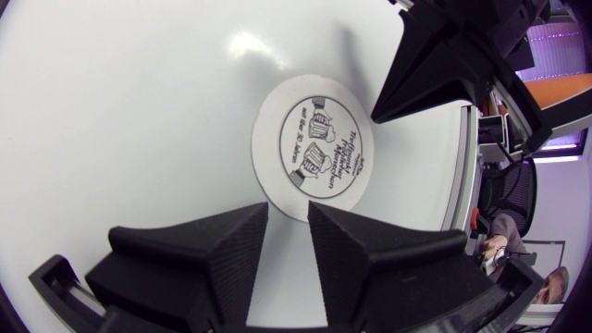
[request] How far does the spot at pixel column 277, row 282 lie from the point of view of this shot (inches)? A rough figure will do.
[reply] Depth: 5 in.
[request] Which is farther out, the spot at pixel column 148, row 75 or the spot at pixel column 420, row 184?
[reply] Probably the spot at pixel column 420, row 184.
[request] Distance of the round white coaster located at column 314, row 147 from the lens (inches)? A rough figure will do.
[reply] 5 in, roughly.
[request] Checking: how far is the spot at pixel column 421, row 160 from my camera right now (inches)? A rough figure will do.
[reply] The spot at pixel column 421, row 160 sits about 8 in away.
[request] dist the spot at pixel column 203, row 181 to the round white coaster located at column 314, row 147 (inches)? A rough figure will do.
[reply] I'd say 3 in.
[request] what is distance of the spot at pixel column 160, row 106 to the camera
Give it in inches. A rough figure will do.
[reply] Looks like 4 in.
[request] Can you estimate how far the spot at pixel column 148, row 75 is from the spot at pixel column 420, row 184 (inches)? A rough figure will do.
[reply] Around 11 in, point to point.
